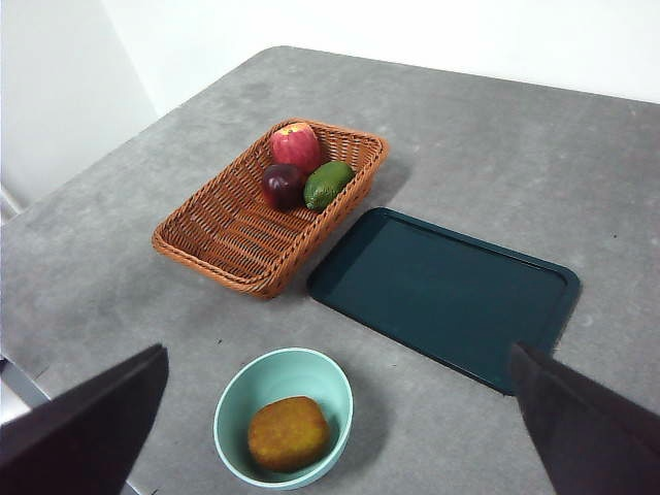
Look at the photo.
* **required jaw opening for the yellow-brown fruit located at 287,434:** 2.7 inches
* **the tray located at 443,294 span:** 10.7 inches
* **far object the yellow-brown fruit located at 287,434 vs the tray located at 443,294:** the tray
